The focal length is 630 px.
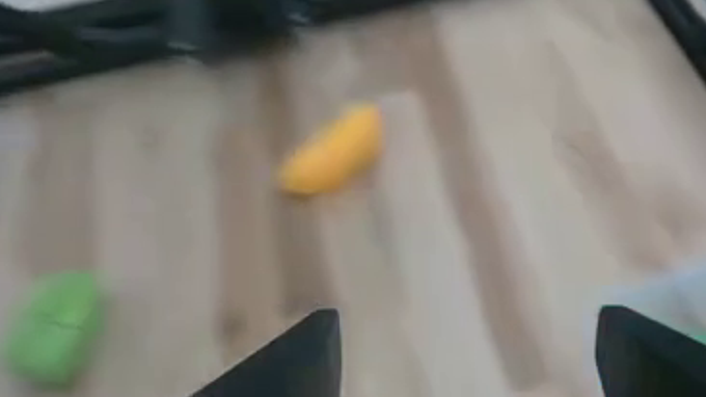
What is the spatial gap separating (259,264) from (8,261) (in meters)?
0.197

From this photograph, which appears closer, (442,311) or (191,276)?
(442,311)

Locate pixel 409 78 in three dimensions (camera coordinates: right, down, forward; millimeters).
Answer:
(50, -103, 539)

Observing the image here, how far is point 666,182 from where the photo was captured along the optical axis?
436mm

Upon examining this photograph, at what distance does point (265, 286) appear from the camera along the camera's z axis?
1.459 feet

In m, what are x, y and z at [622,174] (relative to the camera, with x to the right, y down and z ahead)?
(0.199, -0.018, 0.447)

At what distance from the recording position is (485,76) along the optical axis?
52.7 centimetres

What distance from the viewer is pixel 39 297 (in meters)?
0.424

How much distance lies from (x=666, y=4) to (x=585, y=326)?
1.021ft

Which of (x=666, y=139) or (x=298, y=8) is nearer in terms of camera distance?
(x=666, y=139)

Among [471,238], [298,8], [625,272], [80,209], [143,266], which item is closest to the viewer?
[625,272]

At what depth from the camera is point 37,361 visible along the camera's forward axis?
40.3 cm

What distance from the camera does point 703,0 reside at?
51.4cm

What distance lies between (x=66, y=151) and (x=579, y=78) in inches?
17.09

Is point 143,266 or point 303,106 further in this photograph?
point 303,106

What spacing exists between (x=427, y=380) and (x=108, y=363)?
21.4cm

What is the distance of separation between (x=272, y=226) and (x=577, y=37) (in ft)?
1.008

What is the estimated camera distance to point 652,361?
0.264ft

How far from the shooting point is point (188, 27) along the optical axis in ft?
1.919

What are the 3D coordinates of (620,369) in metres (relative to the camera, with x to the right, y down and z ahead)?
(0.041, 0.026, 0.091)

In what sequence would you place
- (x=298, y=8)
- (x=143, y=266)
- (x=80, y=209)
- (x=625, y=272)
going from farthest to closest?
1. (x=298, y=8)
2. (x=80, y=209)
3. (x=143, y=266)
4. (x=625, y=272)

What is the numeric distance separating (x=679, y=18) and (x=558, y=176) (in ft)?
0.622

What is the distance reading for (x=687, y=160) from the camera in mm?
444
